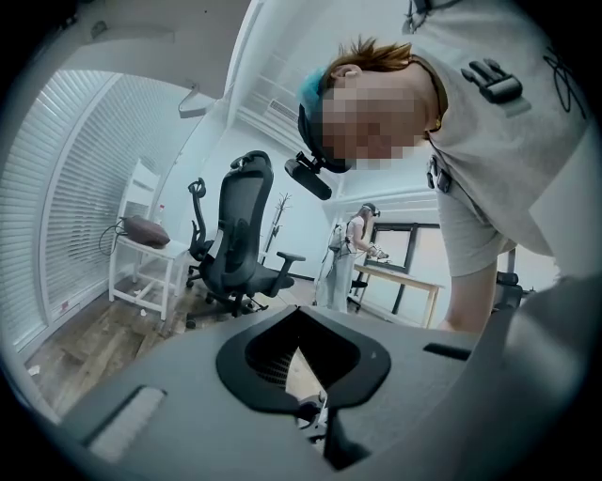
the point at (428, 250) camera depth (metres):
2.021
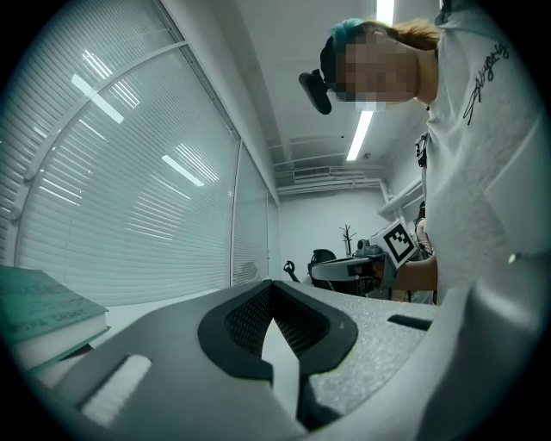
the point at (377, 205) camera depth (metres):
3.113
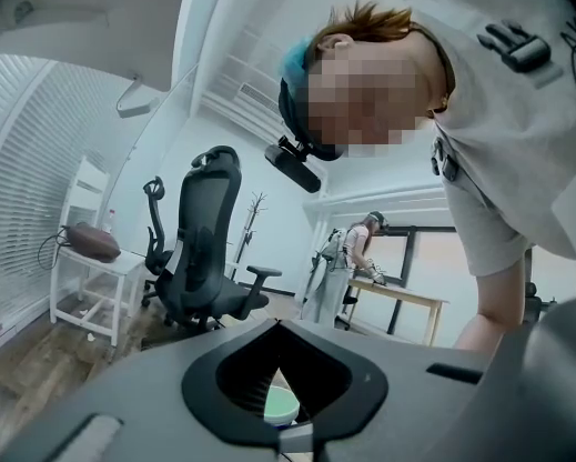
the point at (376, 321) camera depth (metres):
2.466
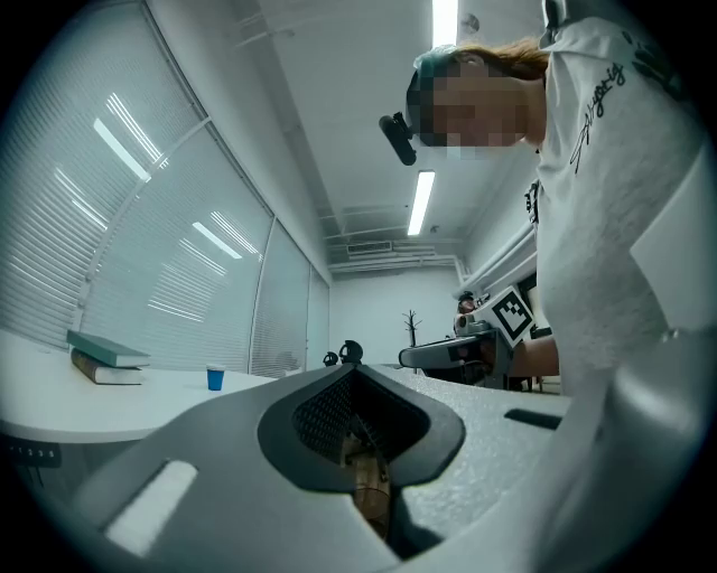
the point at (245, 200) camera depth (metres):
1.204
